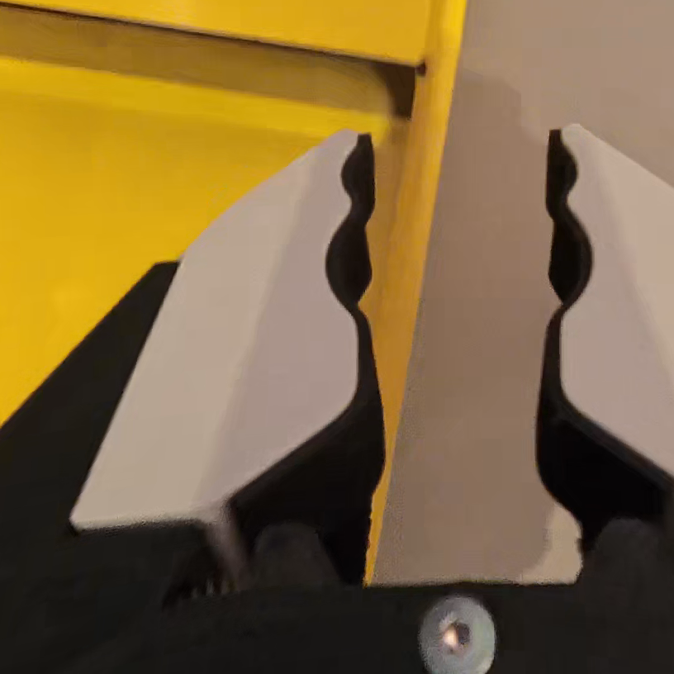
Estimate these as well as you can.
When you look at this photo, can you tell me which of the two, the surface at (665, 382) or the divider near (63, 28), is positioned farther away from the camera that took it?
The divider near (63, 28) is the more distant one.

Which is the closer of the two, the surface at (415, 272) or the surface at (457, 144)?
The surface at (415, 272) sits closer.

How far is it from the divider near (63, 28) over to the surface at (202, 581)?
~8.1 in

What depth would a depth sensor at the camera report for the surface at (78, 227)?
I'd say 10.2 in.

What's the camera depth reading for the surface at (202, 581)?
That's 2.9 in.

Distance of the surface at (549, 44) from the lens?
Looks like 8.8 in.

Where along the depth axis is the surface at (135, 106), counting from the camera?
Close to 9.9 in.

